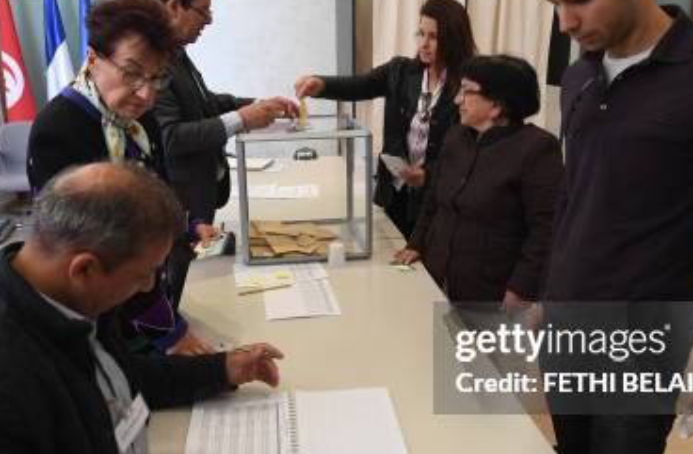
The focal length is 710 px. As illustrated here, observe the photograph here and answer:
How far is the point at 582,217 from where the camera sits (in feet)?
4.76

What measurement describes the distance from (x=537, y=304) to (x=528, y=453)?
0.63 metres

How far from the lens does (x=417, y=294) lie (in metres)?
1.91

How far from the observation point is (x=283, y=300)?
1.85 m

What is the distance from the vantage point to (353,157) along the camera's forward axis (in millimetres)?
2337

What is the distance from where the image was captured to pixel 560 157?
1964 mm

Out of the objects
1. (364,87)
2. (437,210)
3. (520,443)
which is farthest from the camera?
(364,87)

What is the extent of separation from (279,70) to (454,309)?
395cm

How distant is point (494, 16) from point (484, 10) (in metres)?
0.08

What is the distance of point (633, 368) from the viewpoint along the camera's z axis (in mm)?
1515

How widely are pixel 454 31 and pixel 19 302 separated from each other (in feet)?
6.33

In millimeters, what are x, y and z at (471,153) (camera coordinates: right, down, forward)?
(364, -213, 2085)

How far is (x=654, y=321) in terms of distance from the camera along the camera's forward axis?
1437 mm

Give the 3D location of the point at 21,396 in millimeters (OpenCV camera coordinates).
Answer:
(-403, 210, 873)

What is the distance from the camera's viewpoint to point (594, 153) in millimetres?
1411

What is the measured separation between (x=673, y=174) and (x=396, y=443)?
27.3 inches

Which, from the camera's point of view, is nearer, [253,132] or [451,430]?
[451,430]

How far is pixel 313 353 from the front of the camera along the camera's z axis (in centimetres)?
157

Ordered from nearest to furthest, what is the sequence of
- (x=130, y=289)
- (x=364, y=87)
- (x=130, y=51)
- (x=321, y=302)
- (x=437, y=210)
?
1. (x=130, y=289)
2. (x=130, y=51)
3. (x=321, y=302)
4. (x=437, y=210)
5. (x=364, y=87)

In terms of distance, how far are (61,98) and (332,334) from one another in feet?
2.64

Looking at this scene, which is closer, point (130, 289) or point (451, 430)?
point (130, 289)

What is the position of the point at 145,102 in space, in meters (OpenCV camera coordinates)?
(-0.45, -0.28, 1.61)

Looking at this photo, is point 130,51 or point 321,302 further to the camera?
point 321,302
